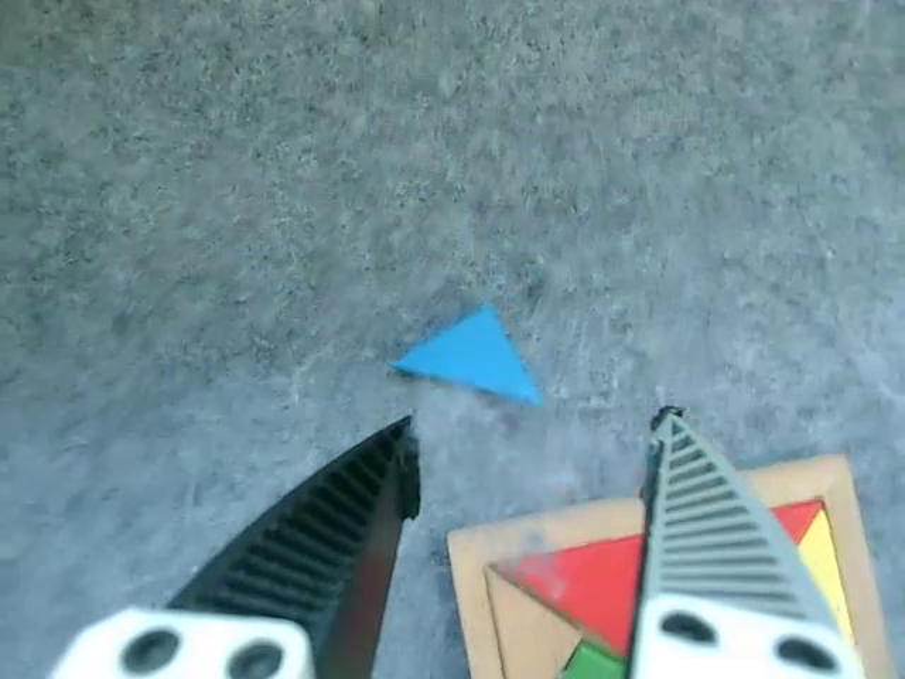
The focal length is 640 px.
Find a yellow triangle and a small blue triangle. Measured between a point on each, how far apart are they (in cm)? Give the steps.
Yellow triangle: pixel (815, 548), depth ≈ 18.5 cm
Small blue triangle: pixel (473, 354), depth ≈ 18.9 cm
Difference across the image ≈ 11.3 cm
Depth difference = 18.9 - 18.5 = 0.4 cm
Distance = √(difference across the image² + depth difference²) = √(11.3² + 0.4²) = 11.3 cm
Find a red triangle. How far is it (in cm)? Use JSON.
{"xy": [586, 583], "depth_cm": 18.4}
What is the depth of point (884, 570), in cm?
19.2
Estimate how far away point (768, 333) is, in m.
0.199
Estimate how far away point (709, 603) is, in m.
0.077
